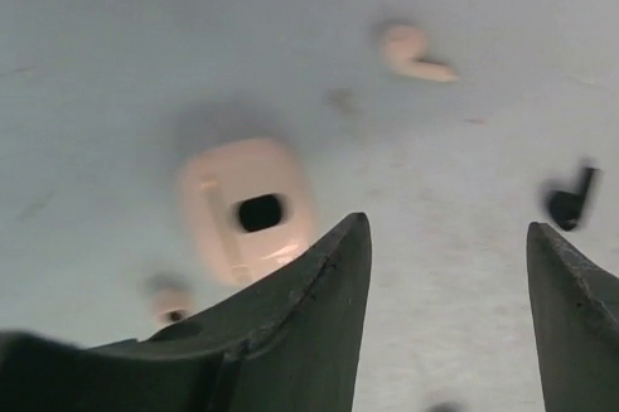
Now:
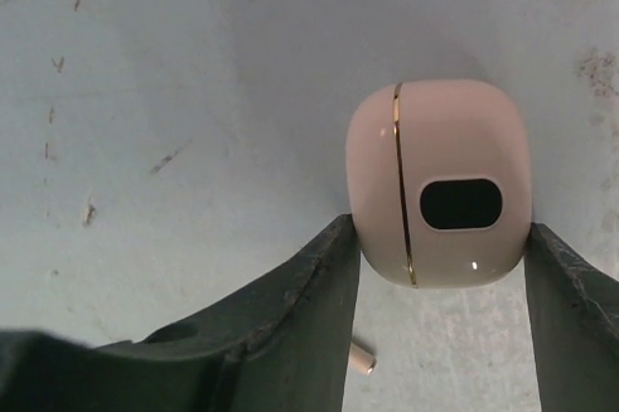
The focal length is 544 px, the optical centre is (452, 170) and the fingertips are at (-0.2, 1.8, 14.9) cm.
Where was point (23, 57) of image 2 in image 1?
out of view
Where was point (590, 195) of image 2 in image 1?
[351, 181]
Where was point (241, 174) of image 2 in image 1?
[95, 214]
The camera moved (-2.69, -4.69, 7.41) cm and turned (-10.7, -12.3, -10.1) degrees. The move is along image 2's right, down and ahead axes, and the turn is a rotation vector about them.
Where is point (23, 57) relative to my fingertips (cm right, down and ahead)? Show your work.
Same point in image 1: out of view, so can't triangulate
Estimated depth ≈ 14.8 cm
Right of the camera = (x - centre x) × depth / focal length = (23 - 452) × 14.8 / 544 = -11.7 cm
Down from the camera = (y - centre y) × depth / focal length = (57 - 170) × 14.8 / 544 = -3.1 cm
From the fingertips = (right, down, depth) - fingertips = (-11.7, -3.1, 14.8) - (-0.2, 1.8, 14.9) = (-11.5, -4.9, -0.1) cm
Between the fingers? no
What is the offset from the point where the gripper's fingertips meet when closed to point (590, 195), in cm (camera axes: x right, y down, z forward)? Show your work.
Same point in image 1: (351, 181)
Lens distortion: small
Without the rotation = (351, 181) rotated by (10.7, 12.3, 10.1) degrees = (477, 72)
Parallax in y = 72 - 195 = -123 px
Pixels from centre = 72 - 170 = -98 px
Depth = (focal length × move down - pixels from centre × move ahead) / parallax = (544 × (-4.69) - (-98) × 7.41) / (-123) = (-2551.36 - (-726.18)) / (-123) = -1825.18 / (-123) = 14.8 cm
Right of the camera = (x - centre x) × depth / focal length = (590 - 452) × 14.8 / 544 = 3.8 cm
Down from the camera = (y - centre y) × depth / focal length = (195 - 170) × 14.8 / 544 = 0.7 cm
From the fingertips = (right, down, depth) - fingertips = (3.8, 0.7, 14.8) - (-0.2, 1.8, 14.9) = (4.0, -1.1, -0.1) cm
Between the fingers? maybe
